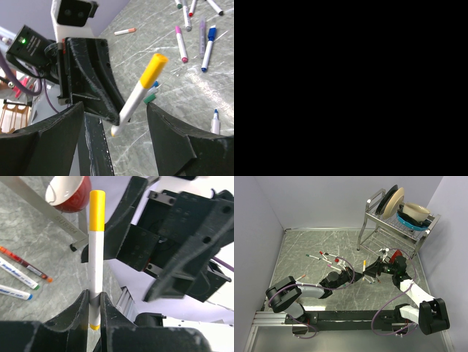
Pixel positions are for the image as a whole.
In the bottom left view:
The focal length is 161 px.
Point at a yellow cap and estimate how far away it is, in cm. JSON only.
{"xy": [97, 210], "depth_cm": 12.3}
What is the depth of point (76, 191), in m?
0.33
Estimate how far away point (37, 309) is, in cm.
28.8
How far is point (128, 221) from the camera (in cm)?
18.0
